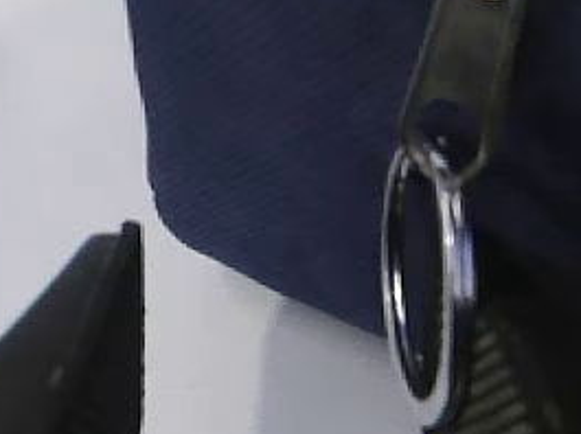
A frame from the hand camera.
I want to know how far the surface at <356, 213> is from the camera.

13.6cm

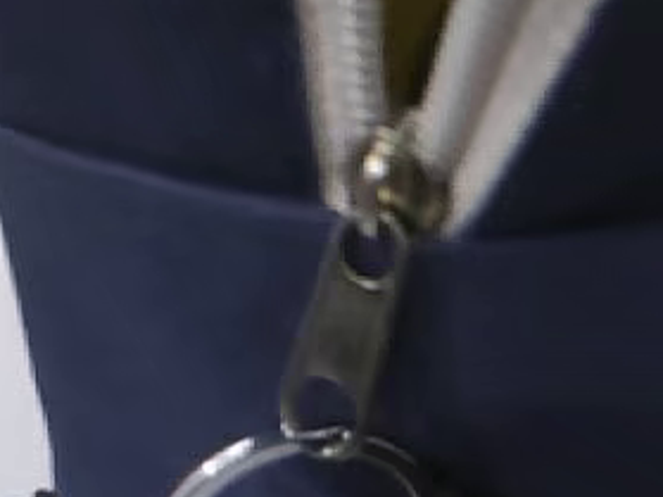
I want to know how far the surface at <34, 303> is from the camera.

13.6cm

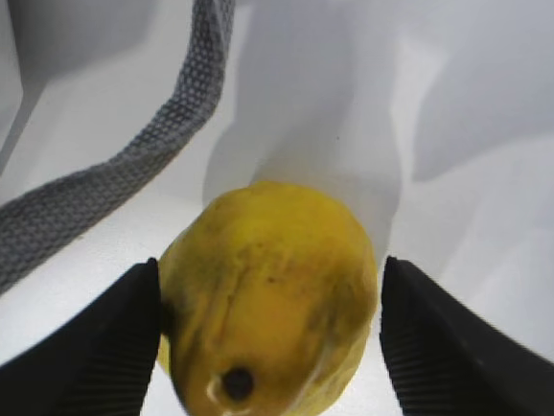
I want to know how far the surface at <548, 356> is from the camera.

16.0cm

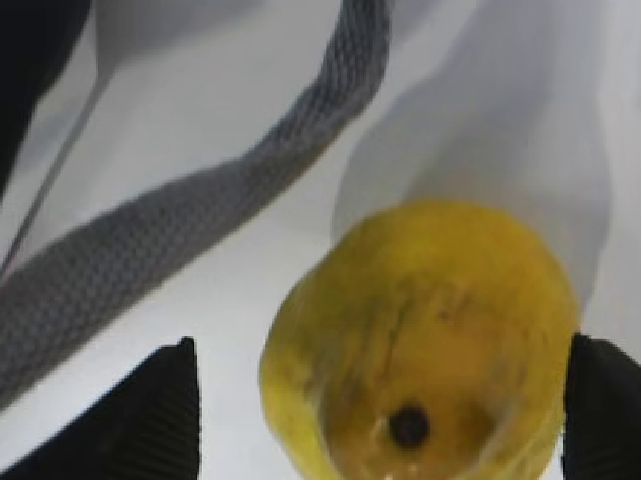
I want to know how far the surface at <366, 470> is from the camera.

10.9cm

